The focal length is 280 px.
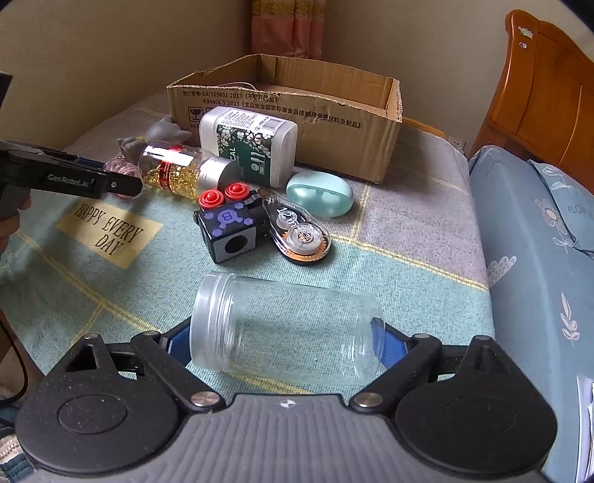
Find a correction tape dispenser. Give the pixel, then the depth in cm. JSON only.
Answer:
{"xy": [300, 232], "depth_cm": 21.0}

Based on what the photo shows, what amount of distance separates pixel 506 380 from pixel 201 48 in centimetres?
84.9

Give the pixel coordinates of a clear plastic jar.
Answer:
(285, 325)

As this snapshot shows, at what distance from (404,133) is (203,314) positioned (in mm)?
413

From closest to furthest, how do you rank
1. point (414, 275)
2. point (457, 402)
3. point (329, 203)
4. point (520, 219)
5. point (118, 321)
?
1. point (457, 402)
2. point (118, 321)
3. point (414, 275)
4. point (329, 203)
5. point (520, 219)

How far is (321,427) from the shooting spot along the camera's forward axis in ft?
0.158

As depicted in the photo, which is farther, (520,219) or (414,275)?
(520,219)

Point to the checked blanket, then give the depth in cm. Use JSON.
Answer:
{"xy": [111, 289], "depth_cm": 17.5}

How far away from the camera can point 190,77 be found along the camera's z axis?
0.275 metres

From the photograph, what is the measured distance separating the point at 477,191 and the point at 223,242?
912mm

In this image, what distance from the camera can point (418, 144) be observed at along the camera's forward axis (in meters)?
0.366

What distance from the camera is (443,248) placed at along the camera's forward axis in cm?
23.0

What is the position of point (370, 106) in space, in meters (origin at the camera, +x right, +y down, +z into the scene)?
(0.142, -0.257, 0.416)

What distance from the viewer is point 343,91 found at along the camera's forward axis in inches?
16.40

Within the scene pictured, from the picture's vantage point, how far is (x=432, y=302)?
19.2 cm

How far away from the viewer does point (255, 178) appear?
9.95 inches

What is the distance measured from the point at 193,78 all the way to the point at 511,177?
33.81 inches

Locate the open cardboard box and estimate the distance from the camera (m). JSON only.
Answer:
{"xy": [297, 111], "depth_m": 0.239}

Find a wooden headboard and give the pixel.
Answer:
(549, 93)

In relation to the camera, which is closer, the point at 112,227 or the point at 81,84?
the point at 112,227

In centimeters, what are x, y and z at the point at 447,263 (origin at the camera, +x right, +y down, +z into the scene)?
(14.2, 0.7, 21.8)

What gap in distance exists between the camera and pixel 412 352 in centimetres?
8.0

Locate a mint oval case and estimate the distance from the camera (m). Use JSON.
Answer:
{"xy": [319, 193], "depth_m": 0.230}
